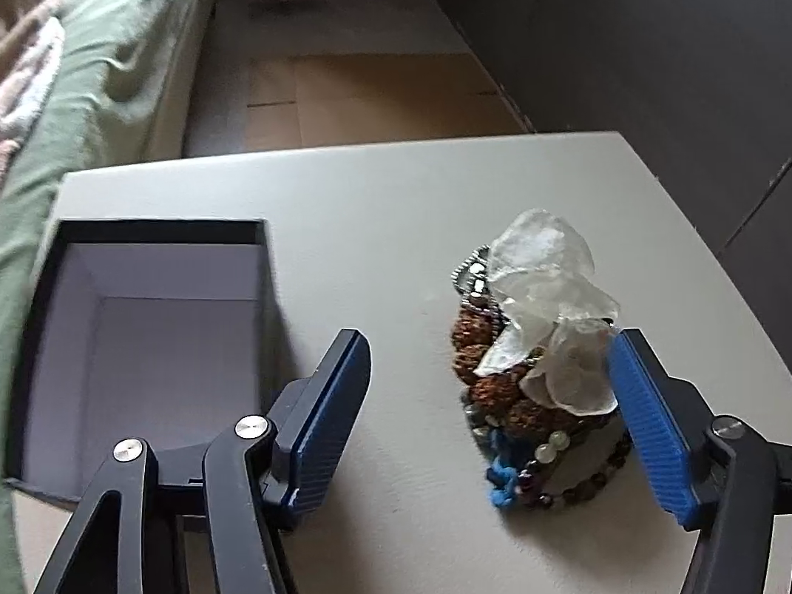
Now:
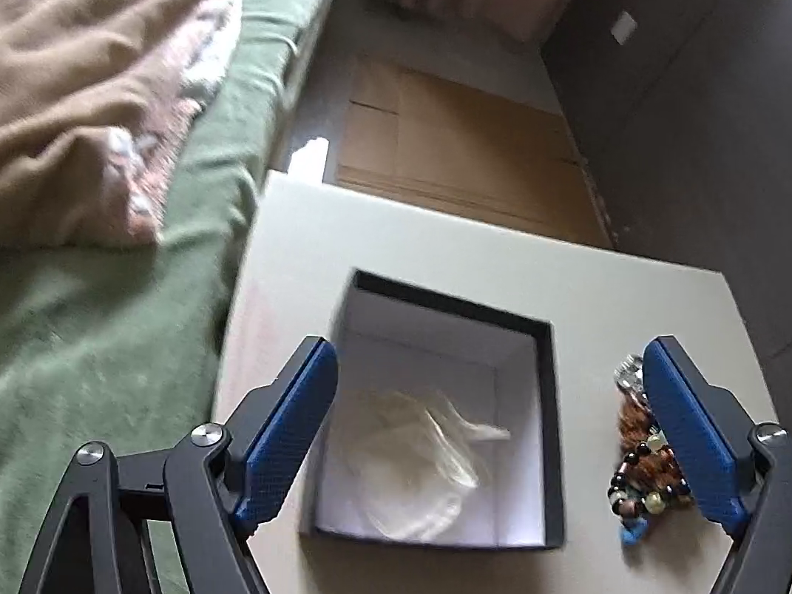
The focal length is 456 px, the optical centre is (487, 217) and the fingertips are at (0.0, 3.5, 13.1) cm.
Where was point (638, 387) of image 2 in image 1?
[474, 286]
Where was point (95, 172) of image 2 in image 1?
out of view
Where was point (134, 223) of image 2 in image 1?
out of view
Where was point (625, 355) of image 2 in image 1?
[472, 249]
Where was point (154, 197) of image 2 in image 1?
out of view
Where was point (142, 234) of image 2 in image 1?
out of view
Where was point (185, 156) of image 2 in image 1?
[6, 189]
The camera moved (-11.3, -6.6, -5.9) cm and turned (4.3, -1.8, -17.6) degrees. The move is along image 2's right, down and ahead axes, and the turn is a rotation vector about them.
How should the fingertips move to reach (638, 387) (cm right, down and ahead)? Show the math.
In image 1: (474, 286)
Lens distortion: too large to triangulate
Estimated depth ~ 29.1 cm
Right of the camera ~ 10.6 cm
Down from the camera ~ 11.9 cm
Offset = (right, down, depth) - fingertips = (10.6, 11.9, 29.1) - (0.0, 3.5, 13.1) = (10.6, 8.4, 16.0) cm
Between the fingers? no
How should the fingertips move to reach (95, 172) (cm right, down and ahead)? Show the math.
In image 1: out of view, so can't triangulate
Estimated depth ~ 17.9 cm
Right of the camera ~ -21.3 cm
Down from the camera ~ -2.4 cm
Offset = (right, down, depth) - fingertips = (-21.3, -2.4, 17.9) - (0.0, 3.5, 13.1) = (-21.3, -5.9, 4.8) cm
Between the fingers? no
